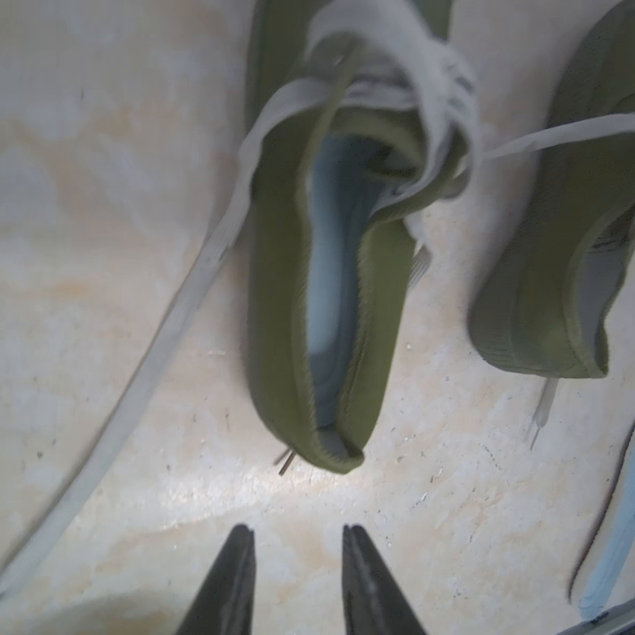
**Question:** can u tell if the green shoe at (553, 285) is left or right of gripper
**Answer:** Right

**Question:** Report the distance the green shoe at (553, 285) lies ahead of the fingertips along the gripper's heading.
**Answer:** 13.3 centimeters

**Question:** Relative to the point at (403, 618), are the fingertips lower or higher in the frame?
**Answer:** Higher

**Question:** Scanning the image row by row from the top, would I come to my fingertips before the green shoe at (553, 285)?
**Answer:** No

